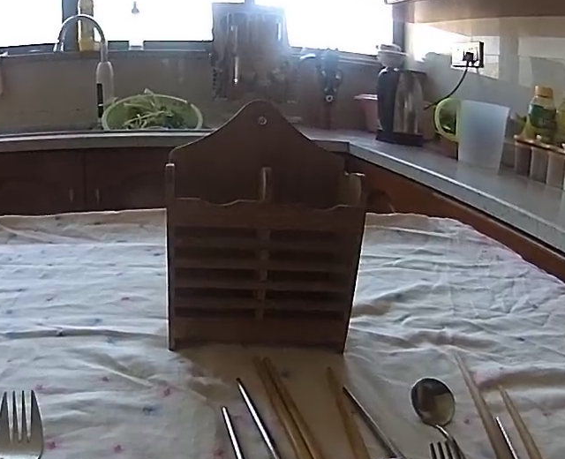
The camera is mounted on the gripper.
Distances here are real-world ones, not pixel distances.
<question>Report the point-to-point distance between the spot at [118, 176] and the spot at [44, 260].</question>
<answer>approximately 83.8 centimetres</answer>
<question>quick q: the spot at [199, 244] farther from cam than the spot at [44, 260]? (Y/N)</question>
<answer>N</answer>
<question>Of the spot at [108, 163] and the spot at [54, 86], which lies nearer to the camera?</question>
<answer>the spot at [108, 163]</answer>
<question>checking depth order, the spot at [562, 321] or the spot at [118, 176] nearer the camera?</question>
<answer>the spot at [562, 321]</answer>
